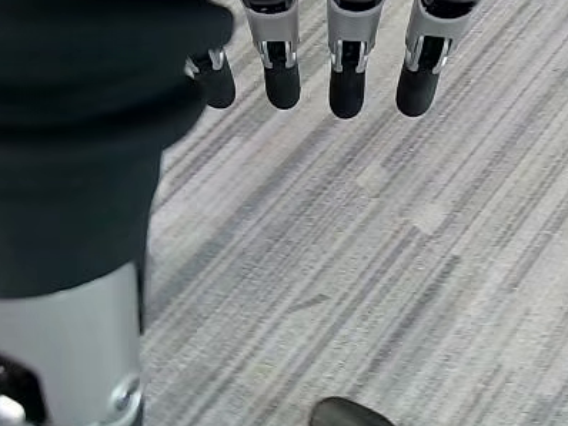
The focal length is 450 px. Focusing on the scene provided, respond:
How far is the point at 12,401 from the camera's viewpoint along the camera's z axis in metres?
0.076

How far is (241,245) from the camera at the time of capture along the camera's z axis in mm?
641

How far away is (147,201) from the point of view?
0.077 metres

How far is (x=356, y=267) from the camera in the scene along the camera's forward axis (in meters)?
0.609

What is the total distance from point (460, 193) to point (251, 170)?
30.5 cm

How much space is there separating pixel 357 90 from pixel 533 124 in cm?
57.5

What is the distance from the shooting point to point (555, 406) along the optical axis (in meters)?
0.525

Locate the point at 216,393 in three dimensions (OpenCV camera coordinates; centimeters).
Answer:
(-8.4, 22.7, 57.7)

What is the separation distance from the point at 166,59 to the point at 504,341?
0.600 m

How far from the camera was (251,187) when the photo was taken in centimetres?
67.2

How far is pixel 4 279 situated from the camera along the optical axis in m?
0.063

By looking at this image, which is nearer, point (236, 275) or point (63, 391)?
point (63, 391)

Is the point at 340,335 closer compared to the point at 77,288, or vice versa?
the point at 77,288

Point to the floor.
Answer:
(563, 204)

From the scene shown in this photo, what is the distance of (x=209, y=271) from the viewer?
63.4 cm

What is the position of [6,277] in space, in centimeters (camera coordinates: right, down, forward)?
(-3.7, 0.9, 6.3)

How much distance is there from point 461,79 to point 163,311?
0.562 metres
